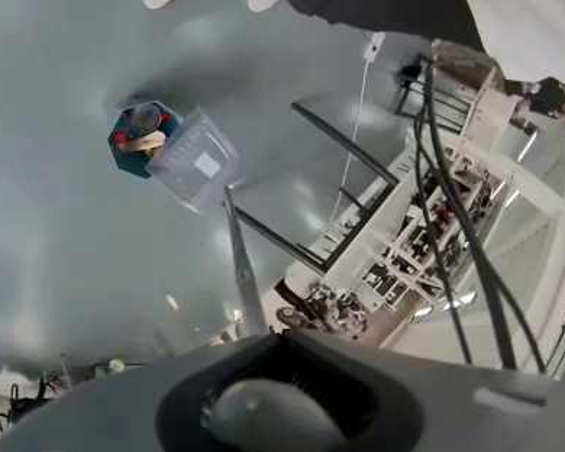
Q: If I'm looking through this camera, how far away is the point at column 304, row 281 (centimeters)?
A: 432.4 cm or so.
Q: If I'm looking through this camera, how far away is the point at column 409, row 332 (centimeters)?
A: 526.5 cm or so.
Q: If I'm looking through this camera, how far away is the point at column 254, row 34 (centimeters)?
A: 74.3 cm or so.
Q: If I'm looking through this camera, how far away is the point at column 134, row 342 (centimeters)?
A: 139.8 cm or so.
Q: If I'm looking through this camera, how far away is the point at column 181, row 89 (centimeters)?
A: 71.6 cm or so.
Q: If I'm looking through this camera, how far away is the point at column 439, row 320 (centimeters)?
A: 416.0 cm or so.
